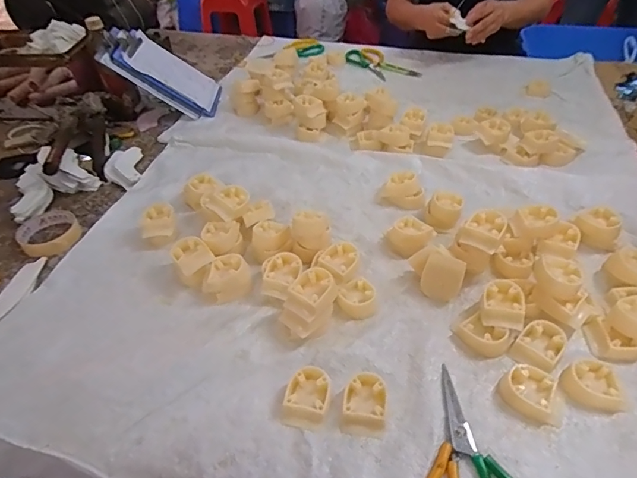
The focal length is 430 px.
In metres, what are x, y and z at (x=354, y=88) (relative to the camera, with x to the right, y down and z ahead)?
(0.087, -0.365, 1.038)

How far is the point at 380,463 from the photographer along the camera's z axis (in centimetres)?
41.2

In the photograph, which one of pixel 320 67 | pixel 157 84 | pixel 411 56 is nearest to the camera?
pixel 157 84

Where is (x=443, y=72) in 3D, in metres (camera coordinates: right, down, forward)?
(0.332, -0.443, 1.135)

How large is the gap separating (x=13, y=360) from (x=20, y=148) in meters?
0.525

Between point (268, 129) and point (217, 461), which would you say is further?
point (268, 129)

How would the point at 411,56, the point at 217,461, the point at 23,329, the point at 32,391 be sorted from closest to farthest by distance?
the point at 217,461, the point at 32,391, the point at 23,329, the point at 411,56

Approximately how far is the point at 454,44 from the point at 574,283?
0.983m

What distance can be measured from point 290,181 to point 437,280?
333 millimetres

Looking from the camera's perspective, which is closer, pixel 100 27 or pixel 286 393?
pixel 286 393

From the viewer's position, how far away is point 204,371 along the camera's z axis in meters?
0.482

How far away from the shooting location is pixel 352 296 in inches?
22.00

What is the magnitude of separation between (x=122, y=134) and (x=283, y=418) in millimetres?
694

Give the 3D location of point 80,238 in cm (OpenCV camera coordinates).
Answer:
(-36.1, -0.1, 64.9)

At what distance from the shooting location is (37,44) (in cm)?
90.0

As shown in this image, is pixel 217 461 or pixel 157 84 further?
pixel 157 84

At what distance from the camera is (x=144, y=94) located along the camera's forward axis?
1015mm

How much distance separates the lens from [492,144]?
32.02 inches

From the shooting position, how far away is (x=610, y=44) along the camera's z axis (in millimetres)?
1507

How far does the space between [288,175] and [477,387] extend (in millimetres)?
471

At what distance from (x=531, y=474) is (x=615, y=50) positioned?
1638 mm

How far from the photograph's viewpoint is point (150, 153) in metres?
0.834

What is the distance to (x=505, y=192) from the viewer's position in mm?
704
